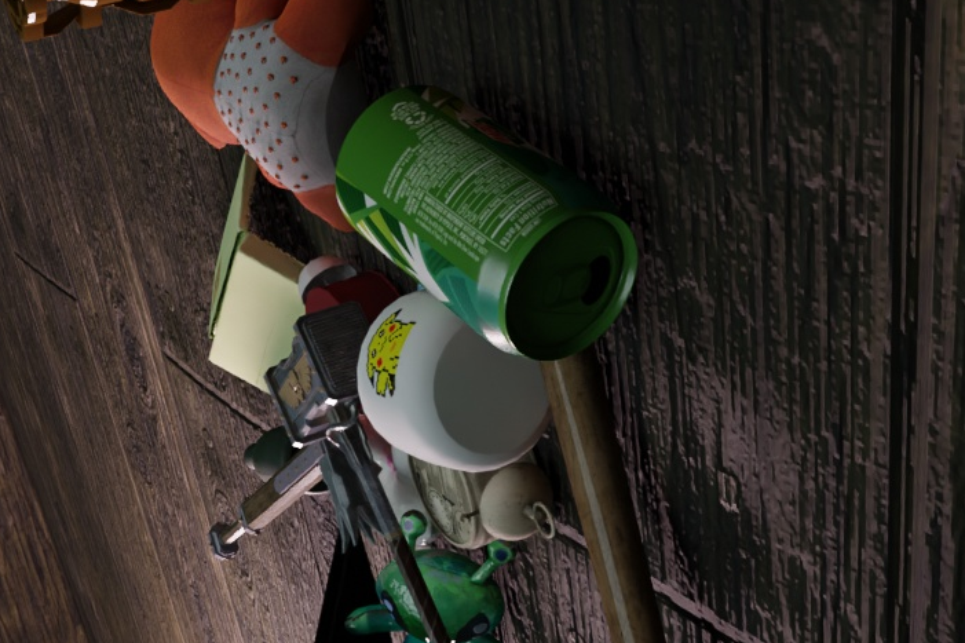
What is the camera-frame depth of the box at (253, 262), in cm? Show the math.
Edges: (250, 158), (223, 370)
Physical size across the view ≈ 16.3 cm
Size in the image = √((250 − 223)² + (370 − 158)²) = 214 px
Focal length ≈ 1260 px
Depth = focal length × physical size / size in the image = 1260 × 16.3 / 214 = 96.0 cm
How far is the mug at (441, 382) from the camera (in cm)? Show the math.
Edges: (363, 339), (533, 447)
Physical size across the view ≈ 10.5 cm
Size in the image = √((533 − 363)² + (447 − 339)²) = 201 px
Depth = focal length × physical size / size in the image = 1260 × 10.5 / 201 = 65.8 cm
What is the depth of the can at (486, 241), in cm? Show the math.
Edges: (360, 114), (614, 323)
Physical size across the view ≈ 15.4 cm
Size in the image = √((614 − 360)² + (323 − 114)²) = 329 px
Depth = focal length × physical size / size in the image = 1260 × 15.4 / 329 = 59.0 cm
